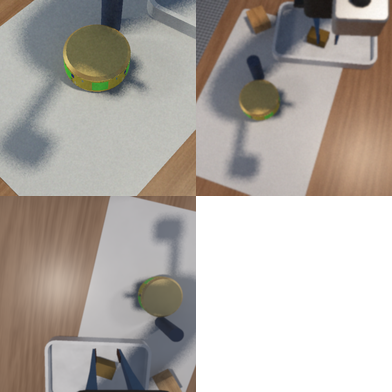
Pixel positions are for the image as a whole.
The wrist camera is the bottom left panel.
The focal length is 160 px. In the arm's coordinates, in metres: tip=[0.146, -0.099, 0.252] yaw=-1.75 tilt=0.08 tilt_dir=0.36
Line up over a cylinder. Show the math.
Cylinder: pixel (169, 329)
Going straight down, the gripper lands at: (99, 304)
Offset right in the image ≈ 0.131 m
Offset up in the image ≈ -0.031 m
Image right, in the arm's axes = (cos(yaw), sin(yaw)) = (cos(-1.75), sin(-1.75)) = (-0.178, -0.984)
Image up, in the arm's axes = (-sin(yaw), cos(yaw)) = (0.984, -0.178)
Move = offset right * image right + offset up * image up = 0.131 * (-0.178, -0.984) + (-0.031) * (0.984, -0.178) = (-0.054, -0.123) m
Target = tip + move = (0.146, -0.099) + (-0.054, -0.123) = (0.092, -0.222) m
Length of the move = sqrt((-0.054)^2 + (-0.123)^2) = 0.134 m
Already lined up (within 0.02 m)? 0.134 >= 0.02, so no
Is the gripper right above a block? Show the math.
Block: pixel (105, 368)
Going straight down, the gripper lands at: (99, 304)
Offset right in the image ≈ 0.016 m
Offset up in the image ≈ -0.142 m
Image right, in the arm's axes = (cos(yaw), sin(yaw)) = (cos(-1.75), sin(-1.75)) = (-0.178, -0.984)
Image up, in the arm's axes = (-sin(yaw), cos(yaw)) = (0.984, -0.178)
Move = offset right * image right + offset up * image up = 0.016 * (-0.178, -0.984) + (-0.142) * (0.984, -0.178) = (-0.143, 0.010) m
Target = tip + move = (0.146, -0.099) + (-0.143, 0.010) = (0.003, -0.089) m
Length of the move = sqrt((-0.143)^2 + 0.010^2) = 0.143 m
Lined up (within 0.02 m)? 0.143 >= 0.02, so no
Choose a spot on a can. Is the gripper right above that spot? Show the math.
Can: pixel (160, 296)
Going straight down, the gripper lands at: (99, 304)
Offset right in the image ≈ 0.121 m
Offset up in the image ≈ 0.027 m
Image right, in the arm's axes = (cos(yaw), sin(yaw)) = (cos(-1.75), sin(-1.75)) = (-0.178, -0.984)
Image up, in the arm's axes = (-sin(yaw), cos(yaw)) = (0.984, -0.178)
Move = offset right * image right + offset up * image up = 0.121 * (-0.178, -0.984) + 0.027 * (0.984, -0.178) = (0.005, -0.124) m
Target = tip + move = (0.146, -0.099) + (0.005, -0.124) = (0.151, -0.223) m
Length of the move = sqrt(0.005^2 + (-0.124)^2) = 0.124 m
Lined up (within 0.02 m)? 0.124 >= 0.02, so no
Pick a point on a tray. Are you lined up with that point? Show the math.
Tray: pixel (77, 359)
Going straight down, the gripper lands at: (99, 304)
Offset right in the image ≈ -0.052 m
Offset up in the image ≈ -0.139 m
Image right, in the arm's axes = (cos(yaw), sin(yaw)) = (cos(-1.75), sin(-1.75)) = (-0.178, -0.984)
Image up, in the arm's axes = (-sin(yaw), cos(yaw)) = (0.984, -0.178)
Move = offset right * image right + offset up * image up = -0.052 * (-0.178, -0.984) + (-0.139) * (0.984, -0.178) = (-0.128, 0.076) m
Target = tip + move = (0.146, -0.099) + (-0.128, 0.076) = (0.018, -0.023) m
Length of the move = sqrt((-0.128)^2 + 0.076^2) = 0.149 m
Lined up (within 0.02 m)? 0.149 >= 0.02, so no
